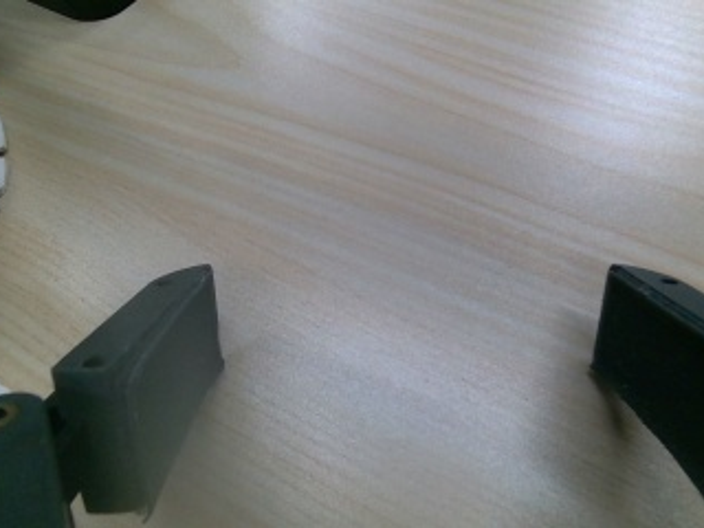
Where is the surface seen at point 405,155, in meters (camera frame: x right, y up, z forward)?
(0.015, 0.029, 0.129)

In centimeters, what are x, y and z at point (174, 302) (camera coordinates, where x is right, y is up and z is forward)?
(-2.8, -0.6, 7.7)

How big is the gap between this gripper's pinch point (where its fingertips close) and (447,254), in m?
0.014

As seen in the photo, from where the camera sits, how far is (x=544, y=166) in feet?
0.413

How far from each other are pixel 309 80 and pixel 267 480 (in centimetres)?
11.0

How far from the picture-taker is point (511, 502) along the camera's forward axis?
89mm

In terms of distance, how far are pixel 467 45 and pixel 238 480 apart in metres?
0.137

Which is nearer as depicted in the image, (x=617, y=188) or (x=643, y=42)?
(x=617, y=188)

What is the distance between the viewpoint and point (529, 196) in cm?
12.1

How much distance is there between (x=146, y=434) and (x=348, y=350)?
4.8 centimetres

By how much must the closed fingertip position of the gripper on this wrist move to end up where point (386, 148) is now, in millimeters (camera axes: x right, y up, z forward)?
(-2, 38, 18)

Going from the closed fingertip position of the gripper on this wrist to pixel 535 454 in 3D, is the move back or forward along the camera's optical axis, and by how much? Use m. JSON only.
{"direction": "back", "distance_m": 0.019}

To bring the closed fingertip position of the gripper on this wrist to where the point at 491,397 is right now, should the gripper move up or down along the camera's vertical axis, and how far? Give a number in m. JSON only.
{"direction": "down", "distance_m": 0.021}

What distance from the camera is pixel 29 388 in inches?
4.04

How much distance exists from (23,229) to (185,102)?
0.055 meters

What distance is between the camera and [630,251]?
113 millimetres

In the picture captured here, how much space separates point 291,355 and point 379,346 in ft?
0.063

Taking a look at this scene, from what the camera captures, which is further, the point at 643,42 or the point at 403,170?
the point at 643,42

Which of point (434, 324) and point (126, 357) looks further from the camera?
point (434, 324)

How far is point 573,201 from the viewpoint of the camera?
0.395 feet

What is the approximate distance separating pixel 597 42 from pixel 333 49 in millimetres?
83

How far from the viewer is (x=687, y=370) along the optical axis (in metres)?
0.067

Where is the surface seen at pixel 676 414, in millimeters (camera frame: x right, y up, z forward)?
(48, -22, 69)

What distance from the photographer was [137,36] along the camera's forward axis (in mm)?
156

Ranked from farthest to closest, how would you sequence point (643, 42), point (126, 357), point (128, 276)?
point (643, 42) → point (128, 276) → point (126, 357)

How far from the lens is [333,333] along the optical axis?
0.106 meters

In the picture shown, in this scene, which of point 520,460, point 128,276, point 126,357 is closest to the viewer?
point 126,357
